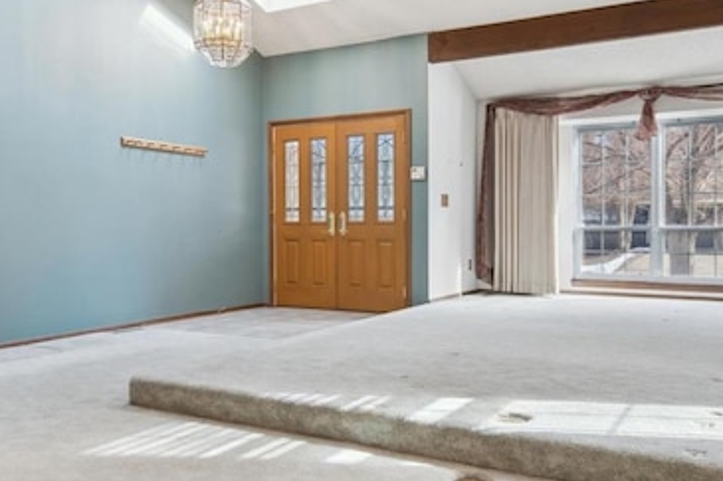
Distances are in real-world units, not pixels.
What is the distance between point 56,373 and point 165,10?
3794 mm

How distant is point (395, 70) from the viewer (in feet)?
23.3

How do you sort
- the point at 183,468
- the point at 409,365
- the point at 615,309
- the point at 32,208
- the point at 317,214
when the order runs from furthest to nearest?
1. the point at 317,214
2. the point at 615,309
3. the point at 32,208
4. the point at 409,365
5. the point at 183,468

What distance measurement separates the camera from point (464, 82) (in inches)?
304

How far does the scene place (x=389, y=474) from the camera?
2517mm

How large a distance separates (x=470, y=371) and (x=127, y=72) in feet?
13.9

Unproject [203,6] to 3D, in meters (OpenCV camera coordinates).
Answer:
(-1.40, -2.06, 6.08)

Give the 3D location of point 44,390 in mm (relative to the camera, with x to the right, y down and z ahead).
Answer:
(-1724, 819, 3757)

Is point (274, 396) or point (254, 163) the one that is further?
point (254, 163)

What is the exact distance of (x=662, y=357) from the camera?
3.97 metres

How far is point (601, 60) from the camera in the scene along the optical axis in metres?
6.89

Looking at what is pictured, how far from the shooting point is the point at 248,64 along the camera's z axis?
299 inches

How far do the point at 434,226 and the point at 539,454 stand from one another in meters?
4.70

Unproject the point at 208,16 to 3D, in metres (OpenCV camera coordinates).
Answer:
(-1.34, -1.96, 6.06)

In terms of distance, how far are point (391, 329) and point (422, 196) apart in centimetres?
225

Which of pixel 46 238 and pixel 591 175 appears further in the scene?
pixel 591 175

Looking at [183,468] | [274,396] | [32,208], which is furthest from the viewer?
[32,208]

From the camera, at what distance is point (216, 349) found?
496cm

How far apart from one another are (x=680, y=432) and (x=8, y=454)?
8.40 ft

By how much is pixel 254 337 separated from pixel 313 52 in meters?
3.44

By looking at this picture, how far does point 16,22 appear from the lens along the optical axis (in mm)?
5174

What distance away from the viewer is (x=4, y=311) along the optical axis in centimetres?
512

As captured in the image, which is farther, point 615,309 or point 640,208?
point 640,208
